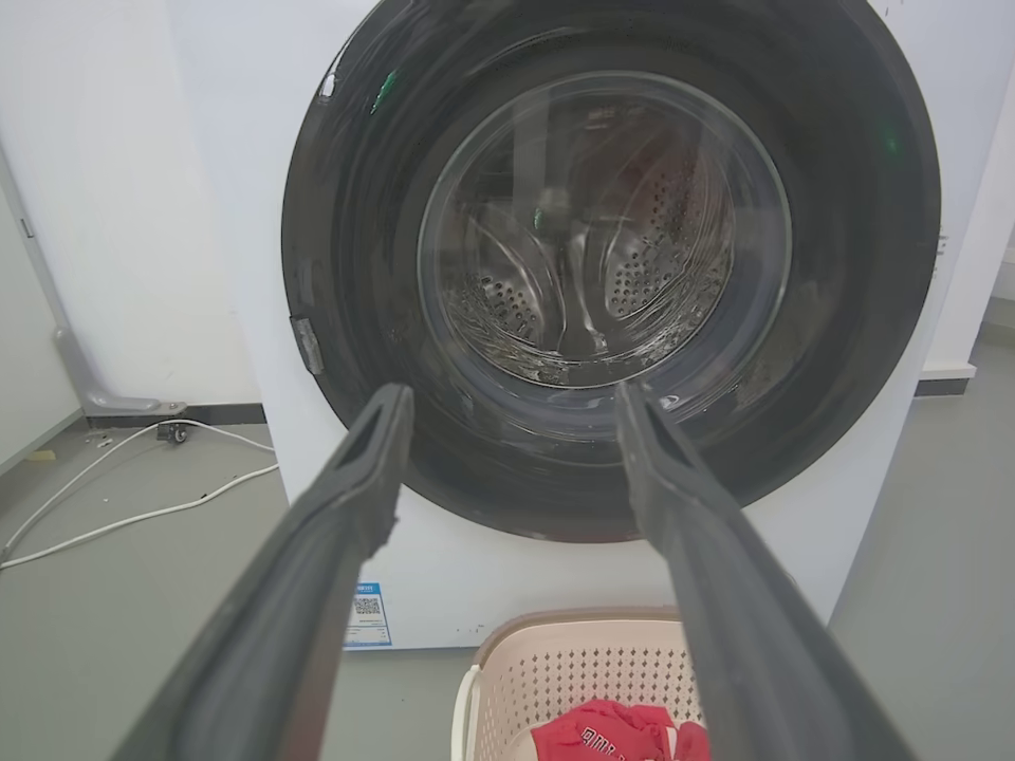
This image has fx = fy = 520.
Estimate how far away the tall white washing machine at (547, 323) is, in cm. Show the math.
Actual size ≈ 60.3 cm
Endpoints: (242, 323), (934, 323)
Size in the image = 934 - 242 = 692 px
Distance from the camera = focal length × actual size / size in the image = 520 × 60.3 / 692 = 45.3 cm
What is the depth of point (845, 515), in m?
0.545
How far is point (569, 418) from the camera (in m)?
0.509
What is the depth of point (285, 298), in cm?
39.8
